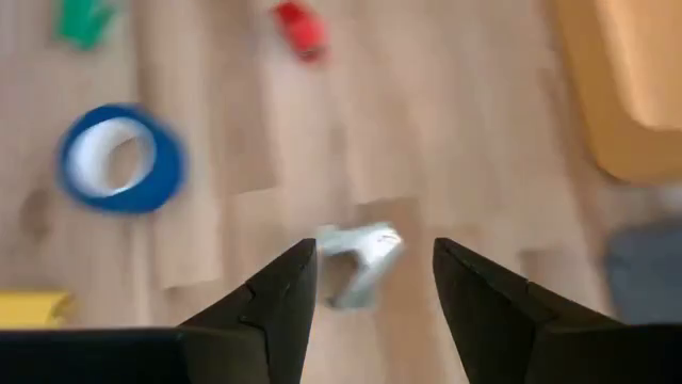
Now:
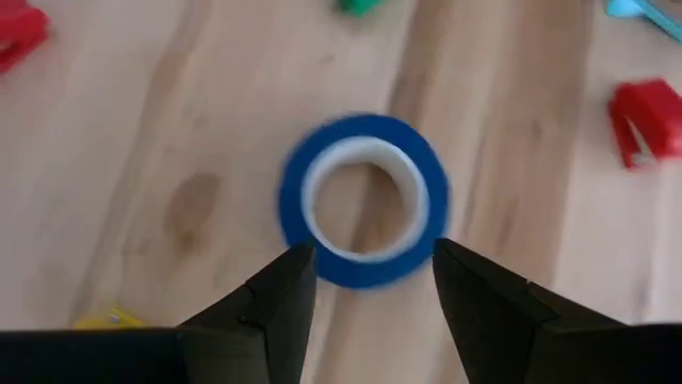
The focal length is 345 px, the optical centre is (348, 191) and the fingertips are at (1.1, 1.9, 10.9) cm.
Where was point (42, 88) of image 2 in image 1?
out of view
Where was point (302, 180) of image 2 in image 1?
[67, 164]
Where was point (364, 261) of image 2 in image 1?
[127, 189]
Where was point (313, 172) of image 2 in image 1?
[79, 156]
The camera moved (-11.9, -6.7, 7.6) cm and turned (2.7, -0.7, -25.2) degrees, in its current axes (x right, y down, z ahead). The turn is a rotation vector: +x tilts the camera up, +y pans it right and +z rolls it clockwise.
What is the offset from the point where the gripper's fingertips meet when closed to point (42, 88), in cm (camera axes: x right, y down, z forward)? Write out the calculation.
In image 1: out of view, so can't triangulate
Depth ≈ 14.0 cm
Right of the camera ≈ -12.6 cm
Down from the camera ≈ -4.3 cm
Offset = (right, down, depth) - fingertips = (-12.6, -4.3, 14.0) - (1.1, 1.9, 10.9) = (-13.7, -6.2, 3.1) cm
Between the fingers? no
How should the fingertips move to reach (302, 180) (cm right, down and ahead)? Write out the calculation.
In image 1: (67, 164)
Lens distortion: small
Corrected for the turn = (67, 164) rotated by (-2.7, 0.7, 25.2) degrees = (111, 66)
Disparity in x = 111 - 302 = -191 px
Pixels from centre = 111 - 348 = -237 px
Depth = (focal length * move right - pixels from centre * move ahead) / disparity = (345 * (-11.9) - (-237) * 7.6) / (-191) = (-4105.5 - (-1801.2)) / (-191) = -2304.3 / (-191) = 12.1 cm
Right of the camera = (x - centre x) * depth / focal length = (302 - 348) * 12.1 / 345 = -1.6 cm
Down from the camera = (y - centre y) * depth / focal length = (180 - 191) * 12.1 / 345 = -0.4 cm
Offset = (right, down, depth) - fingertips = (-1.6, -0.4, 12.1) - (1.1, 1.9, 10.9) = (-2.7, -2.3, 1.2) cm
Between the fingers? no
